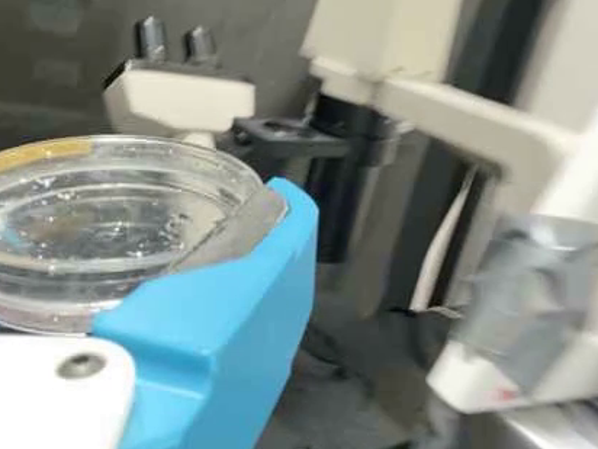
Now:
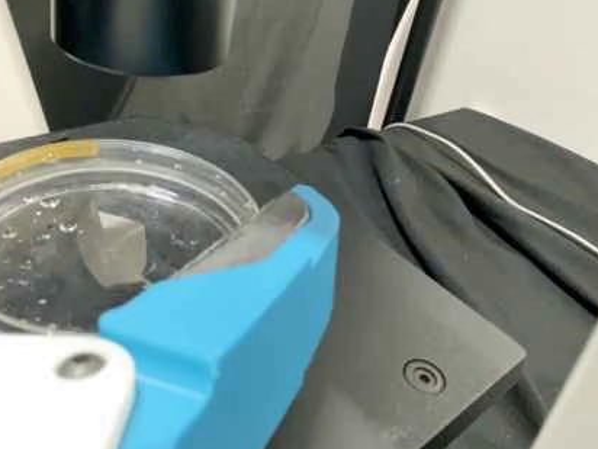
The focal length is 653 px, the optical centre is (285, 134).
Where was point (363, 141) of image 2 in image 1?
[407, 317]
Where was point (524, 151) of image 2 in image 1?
hidden
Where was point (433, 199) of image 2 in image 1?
hidden
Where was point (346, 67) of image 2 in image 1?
[397, 257]
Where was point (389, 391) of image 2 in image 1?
[403, 416]
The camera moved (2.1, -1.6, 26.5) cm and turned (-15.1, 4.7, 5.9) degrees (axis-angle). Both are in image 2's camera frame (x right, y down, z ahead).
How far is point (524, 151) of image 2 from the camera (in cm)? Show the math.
In image 1: hidden, so can't triangulate
Estimated depth ≈ 84.5 cm
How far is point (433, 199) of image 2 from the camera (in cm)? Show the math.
In image 1: hidden, so can't triangulate
Estimated depth ≈ 68.5 cm
